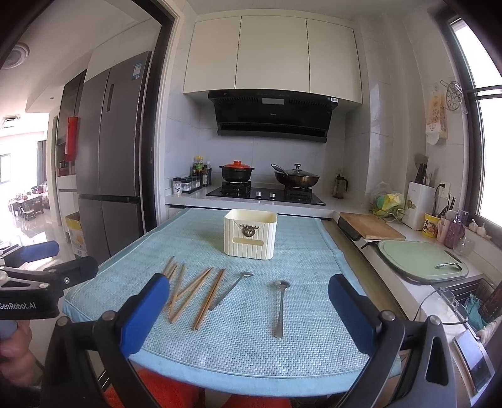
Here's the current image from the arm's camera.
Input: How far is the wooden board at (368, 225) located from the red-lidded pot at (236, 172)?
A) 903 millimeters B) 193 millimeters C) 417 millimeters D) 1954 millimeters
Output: A)
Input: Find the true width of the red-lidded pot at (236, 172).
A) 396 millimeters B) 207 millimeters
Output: B)
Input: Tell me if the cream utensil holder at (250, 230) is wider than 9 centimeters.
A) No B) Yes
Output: B)
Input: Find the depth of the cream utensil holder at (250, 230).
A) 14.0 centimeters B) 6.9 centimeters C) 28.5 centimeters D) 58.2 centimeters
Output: D)
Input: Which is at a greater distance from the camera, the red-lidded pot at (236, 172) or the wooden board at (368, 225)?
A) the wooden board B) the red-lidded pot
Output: B)
